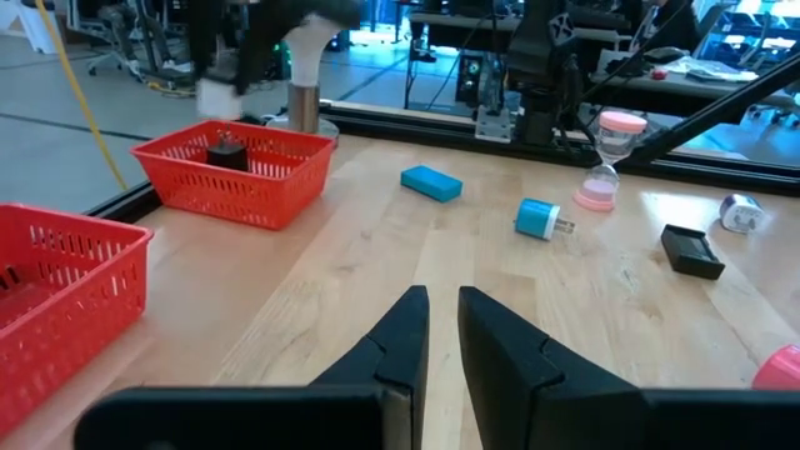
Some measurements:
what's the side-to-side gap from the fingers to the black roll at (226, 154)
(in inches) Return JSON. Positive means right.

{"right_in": -7.3}

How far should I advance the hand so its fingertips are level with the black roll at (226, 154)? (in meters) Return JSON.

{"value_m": 0.300}

